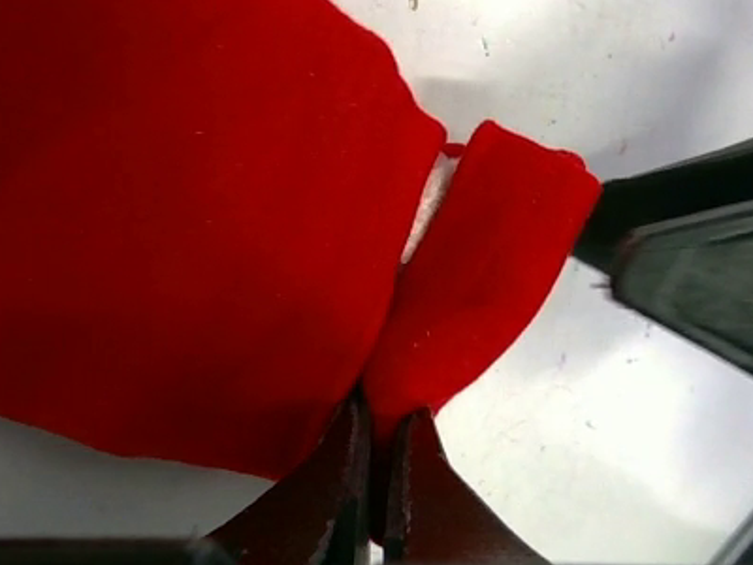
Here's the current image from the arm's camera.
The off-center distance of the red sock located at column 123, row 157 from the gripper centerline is 0.035 m left.
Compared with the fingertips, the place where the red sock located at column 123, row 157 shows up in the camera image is higher.
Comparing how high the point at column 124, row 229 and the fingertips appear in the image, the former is higher.
